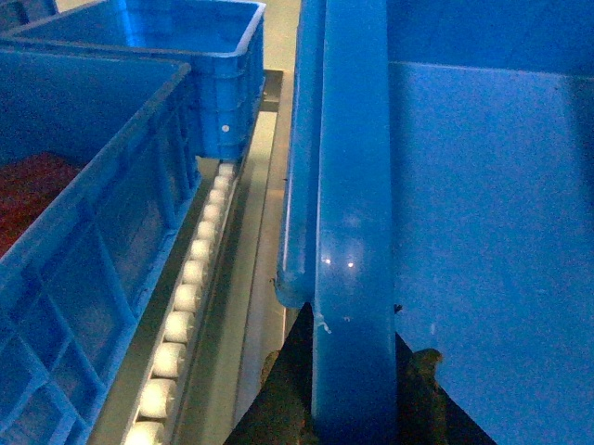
What's the distance to the roller track at pixel x=190, y=279 from the camera position? 0.424 metres
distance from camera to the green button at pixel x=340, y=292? This image doesn't seem to have a green button in it.
